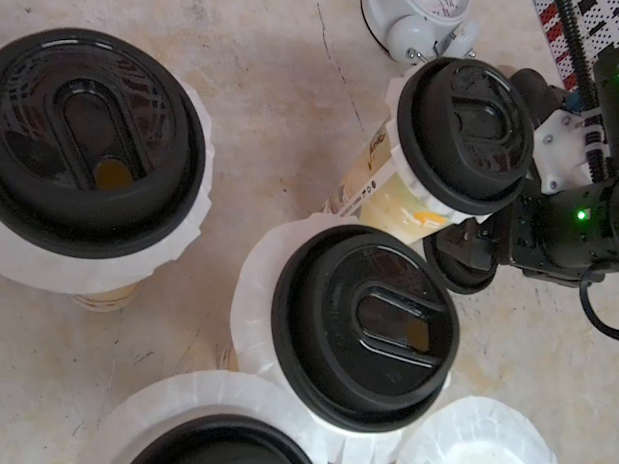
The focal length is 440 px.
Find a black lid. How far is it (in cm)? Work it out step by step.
Pixel: (83, 145)
Endpoints: (10, 229), (152, 58)
Span in pixels = √((152 - 10)² + (229 - 58)²) = 222 px
Real span ≈ 8.3 cm
Distance from the camera = focal length × real span / span in pixels = 440 × 8.3 / 222 = 16.5 cm
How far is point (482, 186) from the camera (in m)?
0.234
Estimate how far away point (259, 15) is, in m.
0.444
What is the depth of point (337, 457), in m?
0.188
